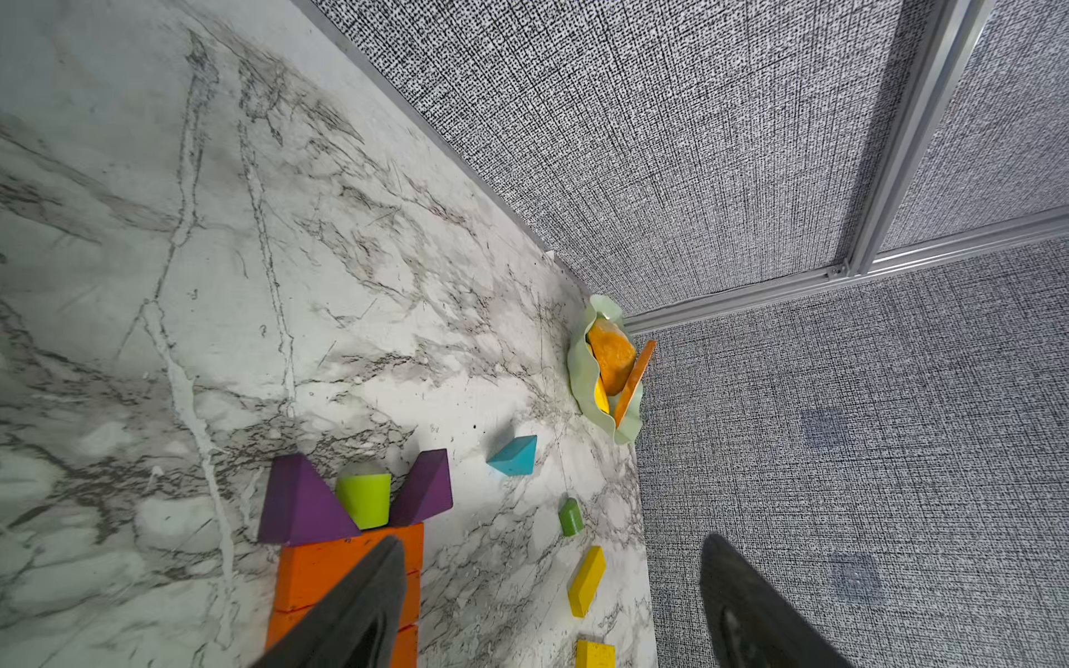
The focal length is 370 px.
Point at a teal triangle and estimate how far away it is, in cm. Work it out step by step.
Pixel: (514, 460)
Opposite edges: (494, 455), (535, 455)
Apparent size = 535 − 494 = 41 px
True size ≈ 4.1 cm
Distance from the camera = focal length × true size / apparent size = 370 × 4.1 / 41 = 37.0 cm
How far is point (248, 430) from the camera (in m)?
0.20
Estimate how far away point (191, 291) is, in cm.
18.5
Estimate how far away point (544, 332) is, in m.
0.52
